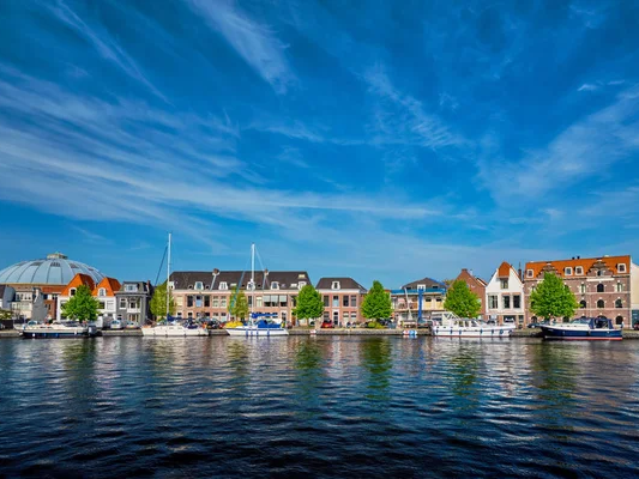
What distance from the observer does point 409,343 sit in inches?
2791

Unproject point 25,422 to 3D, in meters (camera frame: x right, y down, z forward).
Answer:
(-12.78, 7.98, 21.08)

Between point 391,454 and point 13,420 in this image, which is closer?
point 391,454

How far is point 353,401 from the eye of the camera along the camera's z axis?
25.0 m

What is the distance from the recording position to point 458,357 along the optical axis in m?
48.5

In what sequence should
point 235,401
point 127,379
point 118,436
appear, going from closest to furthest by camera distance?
point 118,436 → point 235,401 → point 127,379

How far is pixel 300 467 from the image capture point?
48.7 ft

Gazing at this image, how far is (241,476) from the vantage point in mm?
14131

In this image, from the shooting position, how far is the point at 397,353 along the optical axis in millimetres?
52461

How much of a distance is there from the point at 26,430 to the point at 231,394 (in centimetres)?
1030

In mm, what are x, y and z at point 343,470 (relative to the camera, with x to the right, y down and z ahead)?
(743, 7082, 14557)

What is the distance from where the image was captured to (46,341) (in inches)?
3037

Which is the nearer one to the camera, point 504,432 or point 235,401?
point 504,432

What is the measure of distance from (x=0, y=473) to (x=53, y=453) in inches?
82.0

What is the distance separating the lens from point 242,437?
720 inches

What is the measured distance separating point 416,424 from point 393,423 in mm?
959

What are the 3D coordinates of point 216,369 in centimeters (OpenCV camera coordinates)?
(-833, 1058, 3882)

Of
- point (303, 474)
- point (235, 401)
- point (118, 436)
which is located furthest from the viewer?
point (235, 401)

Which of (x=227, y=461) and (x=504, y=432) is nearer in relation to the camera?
(x=227, y=461)

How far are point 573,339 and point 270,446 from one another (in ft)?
238

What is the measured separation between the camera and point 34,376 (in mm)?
35349

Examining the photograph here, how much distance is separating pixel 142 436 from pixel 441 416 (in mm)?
12790

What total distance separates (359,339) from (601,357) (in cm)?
3933
